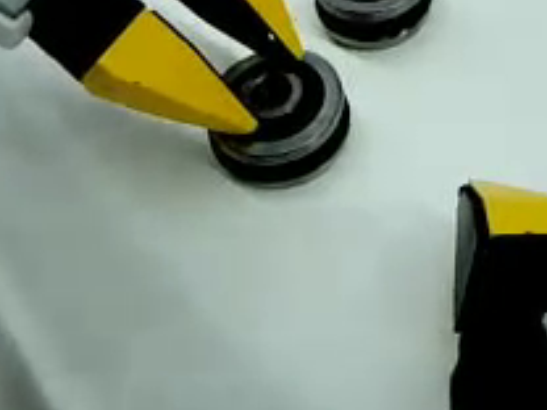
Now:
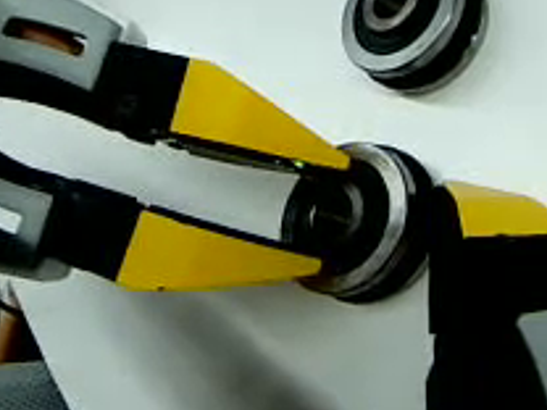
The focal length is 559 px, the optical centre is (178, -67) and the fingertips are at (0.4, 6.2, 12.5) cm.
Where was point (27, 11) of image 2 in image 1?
out of view
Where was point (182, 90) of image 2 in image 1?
out of view
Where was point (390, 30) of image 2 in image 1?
out of view
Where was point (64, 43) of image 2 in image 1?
out of view
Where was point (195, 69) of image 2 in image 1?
out of view
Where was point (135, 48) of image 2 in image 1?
out of view
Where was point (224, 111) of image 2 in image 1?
out of view
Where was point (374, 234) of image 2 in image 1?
[299, 122]
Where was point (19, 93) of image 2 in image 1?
out of view
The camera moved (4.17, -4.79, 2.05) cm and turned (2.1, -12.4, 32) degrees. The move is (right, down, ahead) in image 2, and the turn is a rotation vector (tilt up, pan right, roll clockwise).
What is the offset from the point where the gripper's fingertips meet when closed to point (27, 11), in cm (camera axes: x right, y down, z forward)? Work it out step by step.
Same point in image 1: out of view, so can't triangulate
Depth ≈ 15.4 cm
Right of the camera = (x - centre x) × depth / focal length = (27 - 178) × 15.4 / 559 = -4.2 cm
Down from the camera = (y - centre y) × depth / focal length = (11 - (-67)) × 15.4 / 559 = 2.1 cm
From the fingertips = (right, down, depth) - fingertips = (-4.2, 2.1, 15.4) - (0.4, 6.2, 12.5) = (-4.6, -4.1, 2.9) cm
Would closing now pinch that exact spot? no
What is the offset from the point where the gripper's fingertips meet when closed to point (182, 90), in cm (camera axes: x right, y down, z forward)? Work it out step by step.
Same point in image 1: out of view, so can't triangulate
Depth ≈ 13.5 cm
Right of the camera = (x - centre x) × depth / focal length = (182 - 178) × 13.5 / 559 = 0.1 cm
Down from the camera = (y - centre y) × depth / focal length = (90 - (-67)) × 13.5 / 559 = 3.8 cm
From the fingertips = (right, down, depth) - fingertips = (0.1, 3.8, 13.5) - (0.4, 6.2, 12.5) = (-0.3, -2.4, 1.0) cm
Would closing now pinch that exact spot? no
